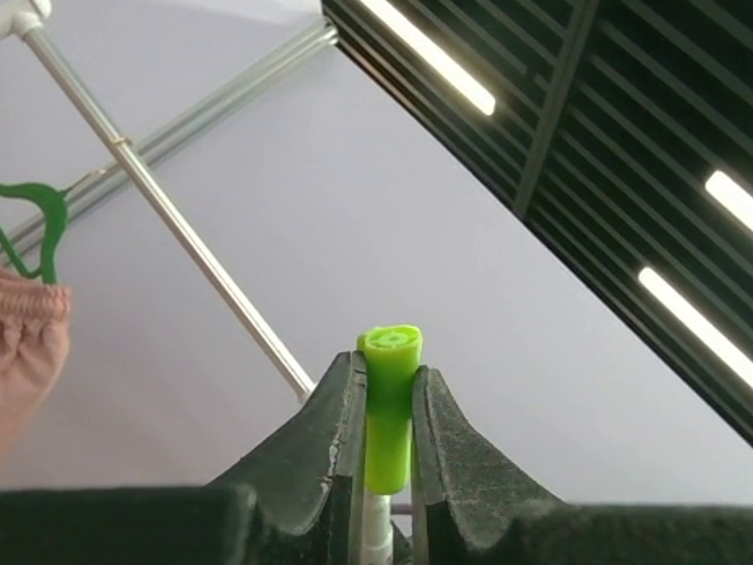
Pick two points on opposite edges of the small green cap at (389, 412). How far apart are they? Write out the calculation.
Physical size ~ 3.6 cm
Endpoints: (389, 327), (389, 494)
Size in pixels = 494 - 327 = 167 px
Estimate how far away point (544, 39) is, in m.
2.56
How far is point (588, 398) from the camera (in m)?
0.90
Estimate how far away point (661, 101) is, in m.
2.29
